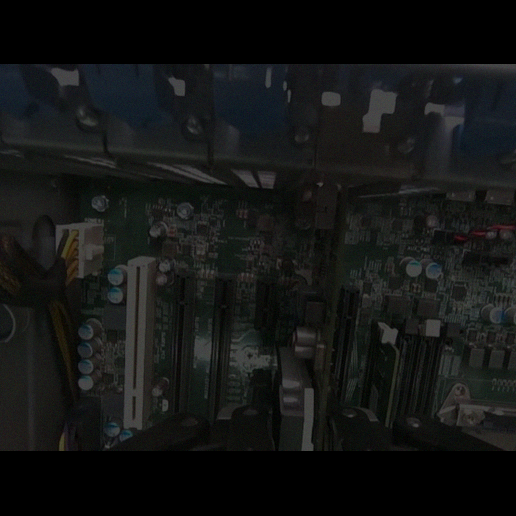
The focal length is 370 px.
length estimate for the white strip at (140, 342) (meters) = 0.087
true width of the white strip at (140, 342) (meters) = 0.014
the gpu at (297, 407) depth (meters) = 0.120
